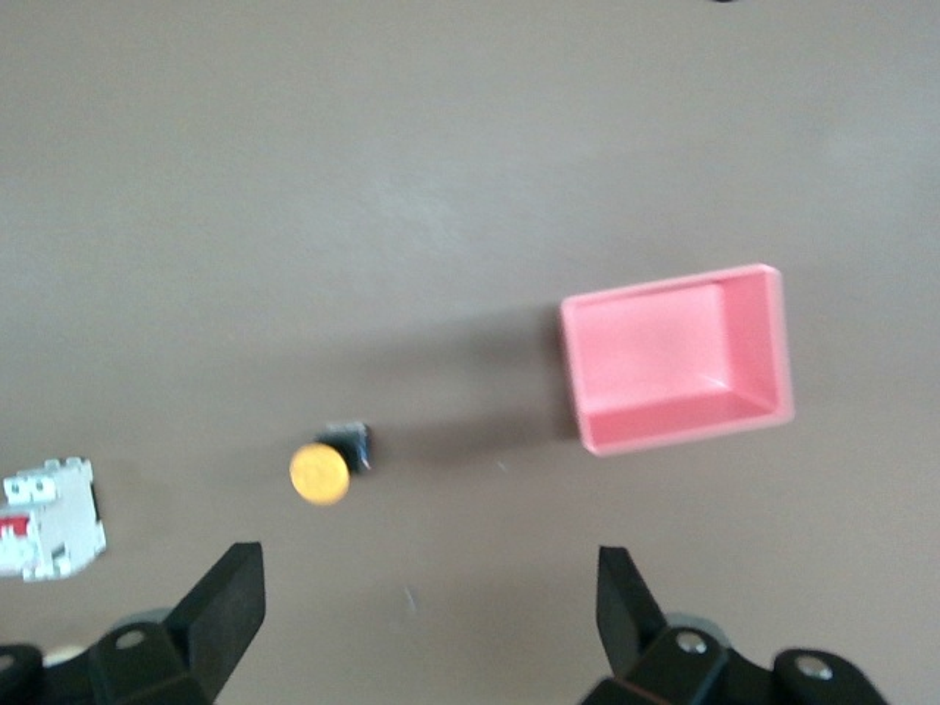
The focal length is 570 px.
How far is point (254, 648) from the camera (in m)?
0.478
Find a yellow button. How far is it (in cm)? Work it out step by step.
Pixel: (317, 469)
Endpoints: (319, 444), (319, 504)
Size in the image = 504 − 444 = 60 px
Physical size ≈ 4.0 cm
Distance from the camera = focal length × physical size ÷ size in the image = 570 × 4.0 ÷ 60 = 38.0 cm
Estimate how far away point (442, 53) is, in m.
0.420
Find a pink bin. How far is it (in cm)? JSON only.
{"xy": [677, 360], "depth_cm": 45.6}
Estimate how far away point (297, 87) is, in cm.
42.0
